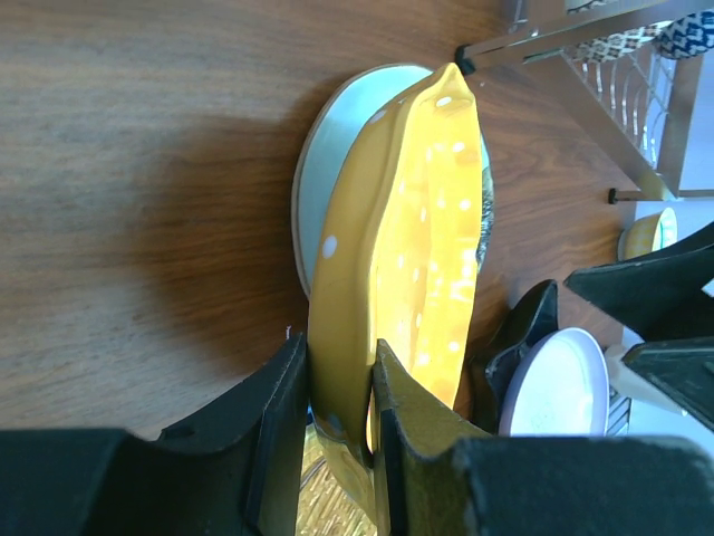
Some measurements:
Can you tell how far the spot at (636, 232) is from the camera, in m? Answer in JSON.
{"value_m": 0.638}

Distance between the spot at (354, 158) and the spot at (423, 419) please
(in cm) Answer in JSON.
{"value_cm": 8.9}

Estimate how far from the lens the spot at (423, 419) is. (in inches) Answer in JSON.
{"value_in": 3.1}

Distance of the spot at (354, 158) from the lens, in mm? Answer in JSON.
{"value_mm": 140}

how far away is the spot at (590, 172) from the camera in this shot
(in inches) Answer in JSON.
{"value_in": 21.9}

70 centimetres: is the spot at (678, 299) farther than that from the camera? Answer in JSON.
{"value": false}

